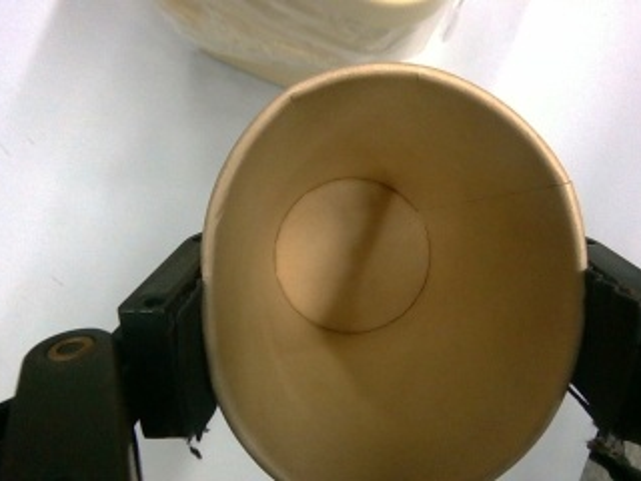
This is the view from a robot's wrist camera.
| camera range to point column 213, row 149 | 11.6 inches |
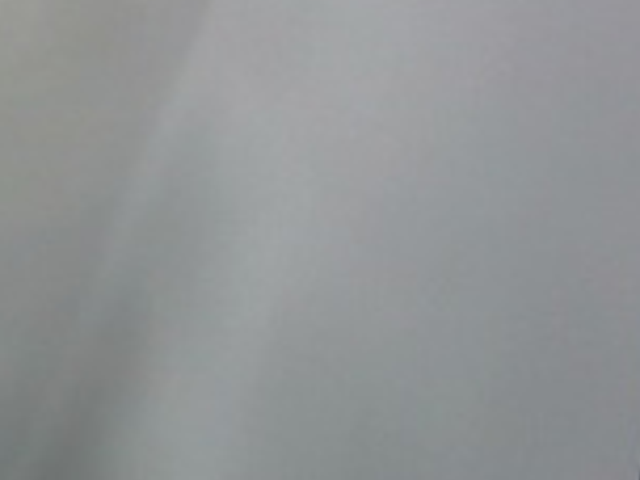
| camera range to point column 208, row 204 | 10.1 inches |
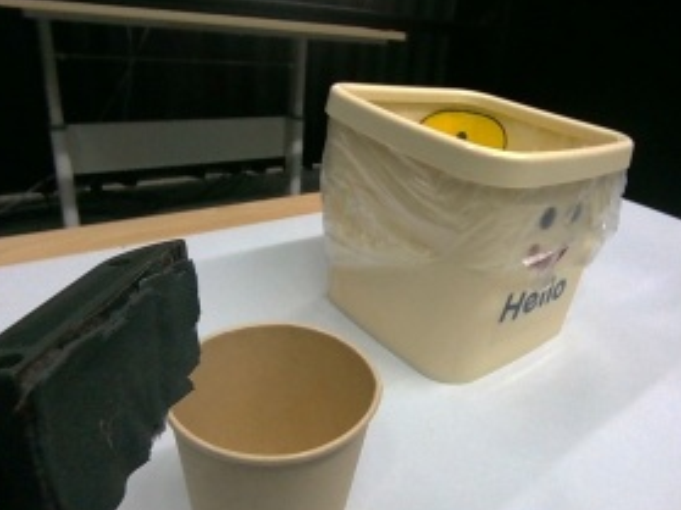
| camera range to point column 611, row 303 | 16.7 inches |
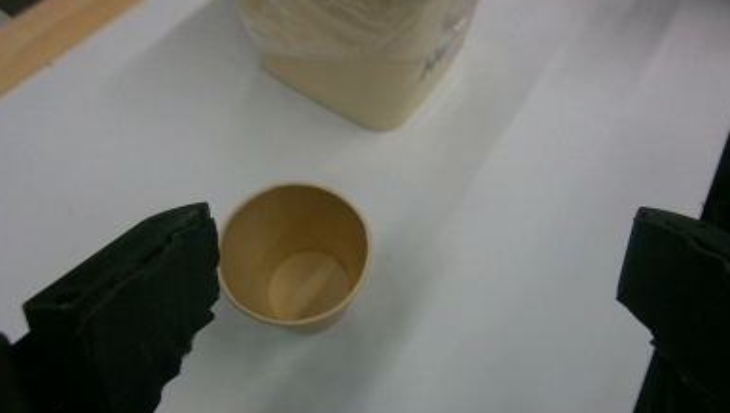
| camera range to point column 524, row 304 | 10.7 inches |
